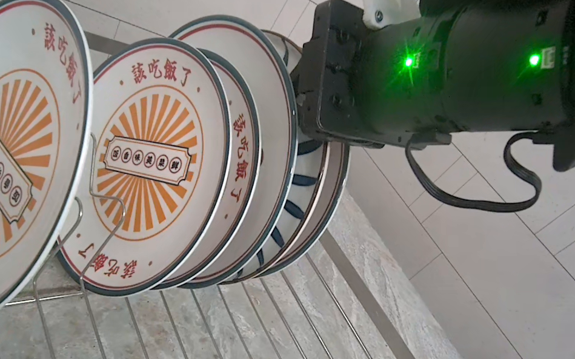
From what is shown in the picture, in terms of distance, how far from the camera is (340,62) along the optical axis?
0.240 metres

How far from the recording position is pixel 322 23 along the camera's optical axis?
237mm

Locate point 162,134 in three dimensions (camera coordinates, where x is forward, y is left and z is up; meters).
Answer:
(0.306, 0.095, 0.030)

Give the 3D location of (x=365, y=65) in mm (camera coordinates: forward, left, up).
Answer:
(242, -42, 58)

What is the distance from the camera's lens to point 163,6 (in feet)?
1.754

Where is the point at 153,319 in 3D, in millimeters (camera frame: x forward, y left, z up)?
(328, 115, -112)

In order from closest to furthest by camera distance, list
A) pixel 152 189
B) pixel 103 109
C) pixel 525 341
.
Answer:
pixel 152 189, pixel 103 109, pixel 525 341

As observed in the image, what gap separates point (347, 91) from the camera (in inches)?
9.62

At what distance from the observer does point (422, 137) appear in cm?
23.6

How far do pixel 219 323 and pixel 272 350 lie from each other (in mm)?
60

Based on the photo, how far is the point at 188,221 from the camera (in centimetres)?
26.6

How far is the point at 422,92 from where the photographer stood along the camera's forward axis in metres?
0.213

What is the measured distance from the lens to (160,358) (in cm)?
30.7

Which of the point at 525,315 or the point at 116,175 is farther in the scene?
the point at 525,315

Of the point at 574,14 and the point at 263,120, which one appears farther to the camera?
the point at 263,120

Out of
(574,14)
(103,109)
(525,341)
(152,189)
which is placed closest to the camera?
(574,14)

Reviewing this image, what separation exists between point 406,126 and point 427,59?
37 millimetres

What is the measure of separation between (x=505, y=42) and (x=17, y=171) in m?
0.253

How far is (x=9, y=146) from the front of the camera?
0.780ft

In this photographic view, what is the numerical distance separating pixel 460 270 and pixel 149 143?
0.575 metres

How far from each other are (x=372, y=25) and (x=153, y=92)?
0.547 ft

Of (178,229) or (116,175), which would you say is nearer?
(178,229)

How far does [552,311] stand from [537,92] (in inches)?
21.92
